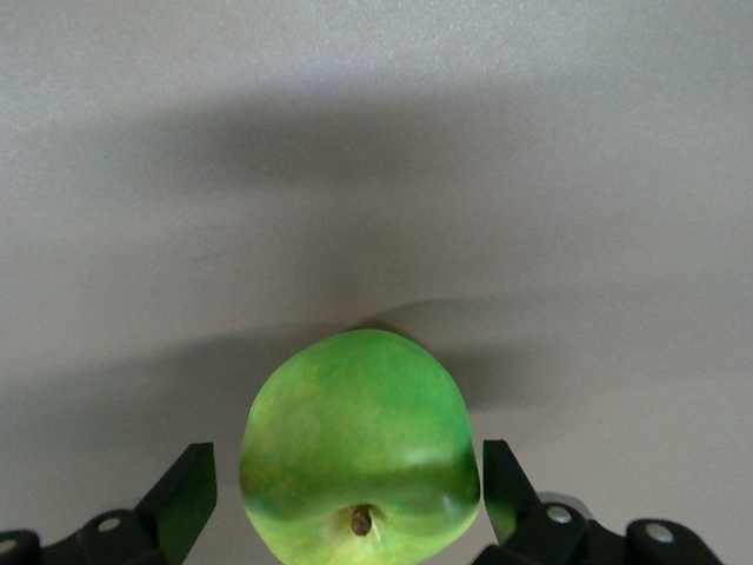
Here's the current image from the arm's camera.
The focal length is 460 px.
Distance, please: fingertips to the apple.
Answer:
4.0 centimeters
